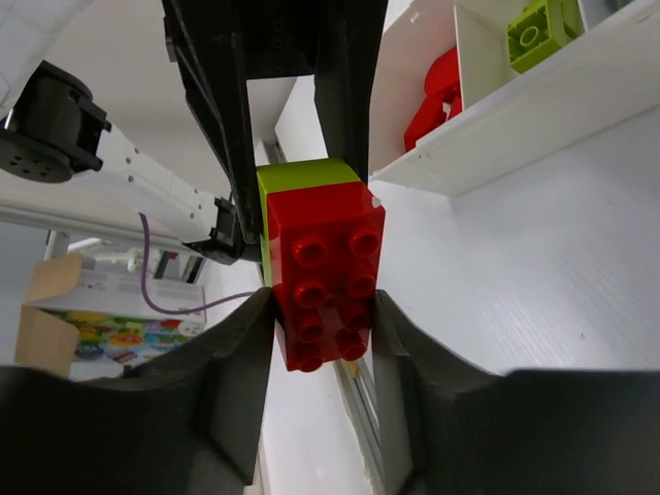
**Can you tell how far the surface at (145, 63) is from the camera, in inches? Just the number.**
27.4

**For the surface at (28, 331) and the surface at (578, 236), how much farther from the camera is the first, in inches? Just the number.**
19.9

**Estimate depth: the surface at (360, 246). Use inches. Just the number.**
4.6

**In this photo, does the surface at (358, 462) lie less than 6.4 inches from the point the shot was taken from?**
no

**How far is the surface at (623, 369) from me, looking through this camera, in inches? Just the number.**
9.1

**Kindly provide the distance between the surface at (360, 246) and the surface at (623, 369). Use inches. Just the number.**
8.2

